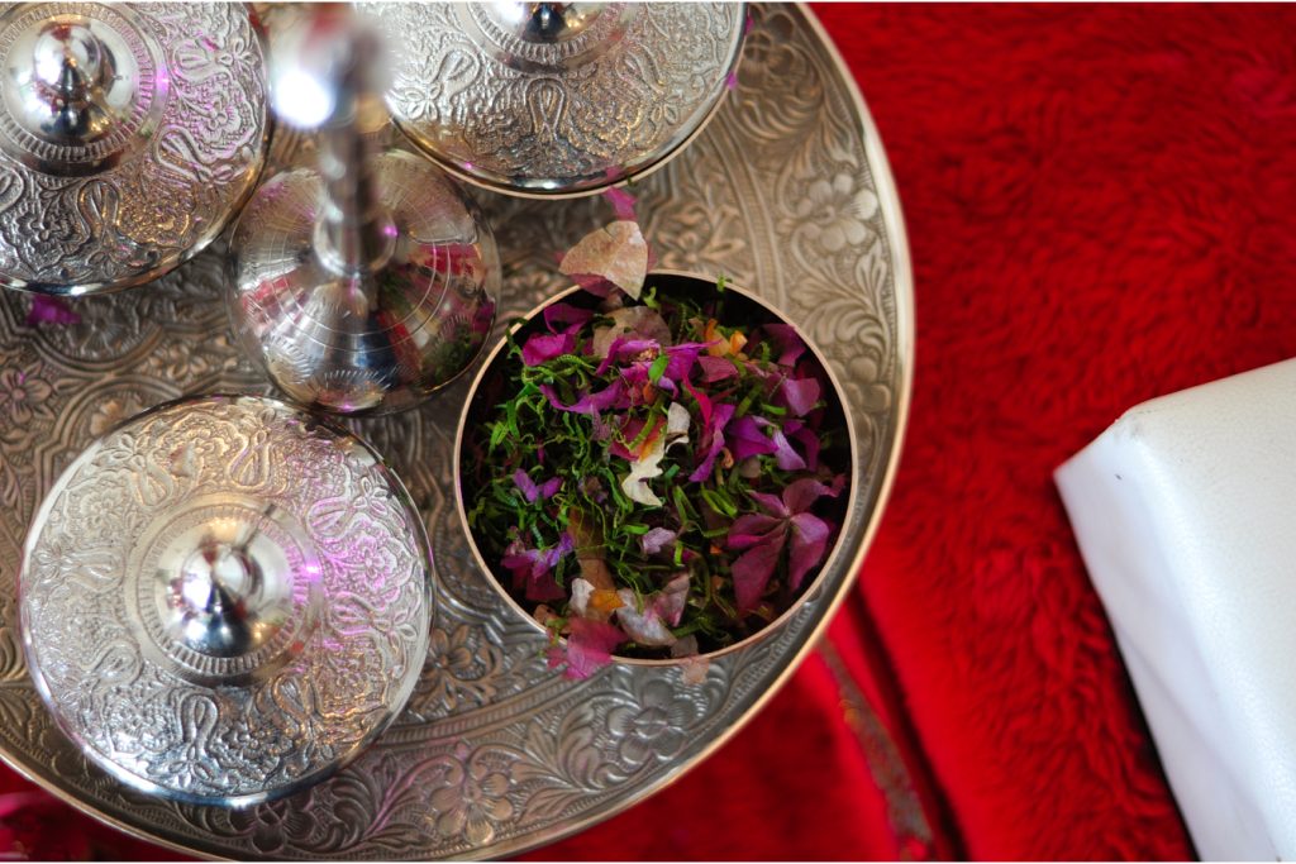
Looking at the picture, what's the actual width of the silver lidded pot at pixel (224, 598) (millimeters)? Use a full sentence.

The span of the silver lidded pot at pixel (224, 598) from edge to edge is 111 mm.

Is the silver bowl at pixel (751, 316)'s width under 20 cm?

yes

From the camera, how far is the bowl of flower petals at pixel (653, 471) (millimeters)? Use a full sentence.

The camera is separated from the bowl of flower petals at pixel (653, 471) by 470 mm.

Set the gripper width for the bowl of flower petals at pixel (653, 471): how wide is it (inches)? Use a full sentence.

The span of the bowl of flower petals at pixel (653, 471) from edge to edge is 4.3 in.

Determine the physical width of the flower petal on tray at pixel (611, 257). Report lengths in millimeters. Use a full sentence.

Side to side, the width of the flower petal on tray at pixel (611, 257) is about 22 mm.

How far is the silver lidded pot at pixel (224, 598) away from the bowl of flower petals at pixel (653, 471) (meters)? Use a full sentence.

The vector from the silver lidded pot at pixel (224, 598) to the bowl of flower petals at pixel (653, 471) has a length of 0.117 m.

